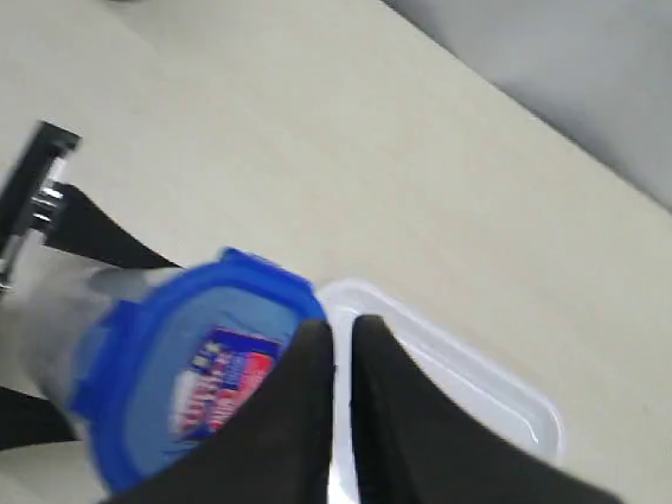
Q1. Estimate how far the point at (x=461, y=287) lies from the point at (x=608, y=206) in the physical scene.
A1. approx. 16.0 centimetres

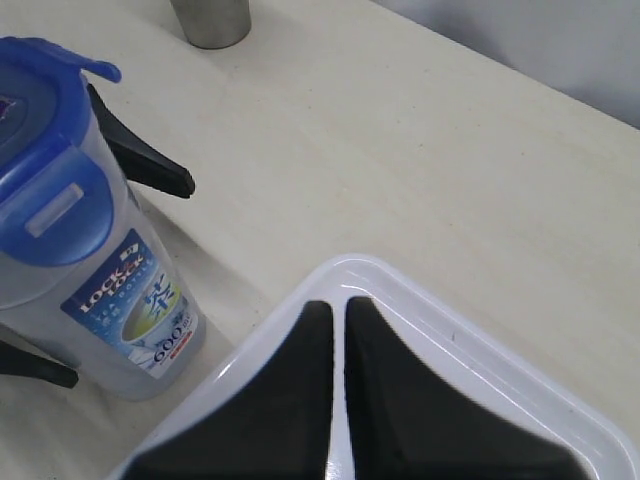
Q2. Estimate how far the point at (x=265, y=319) lies from the point at (x=318, y=414) in the physical scene.
A2. approx. 22.7 centimetres

